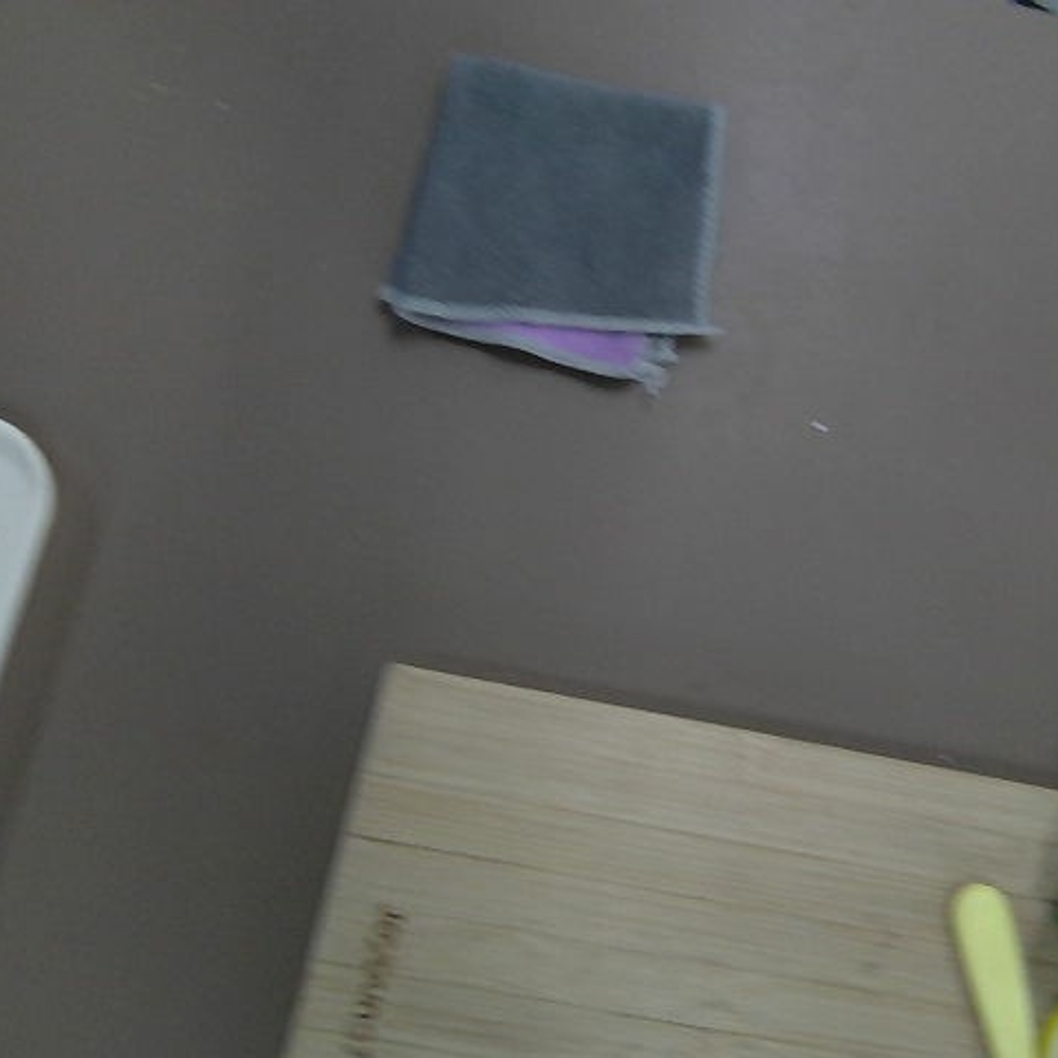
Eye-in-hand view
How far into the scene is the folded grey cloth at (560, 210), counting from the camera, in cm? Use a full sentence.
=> Relative to the camera, the folded grey cloth at (560, 210) sits at a depth of 43.3 cm.
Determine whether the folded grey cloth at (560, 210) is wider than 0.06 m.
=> Yes
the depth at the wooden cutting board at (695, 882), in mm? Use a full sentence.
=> Measured from the camera, the wooden cutting board at (695, 882) is 383 mm away.
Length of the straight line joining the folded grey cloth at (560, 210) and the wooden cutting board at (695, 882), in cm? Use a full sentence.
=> The direct distance between the folded grey cloth at (560, 210) and the wooden cutting board at (695, 882) works out to 27.8 cm.
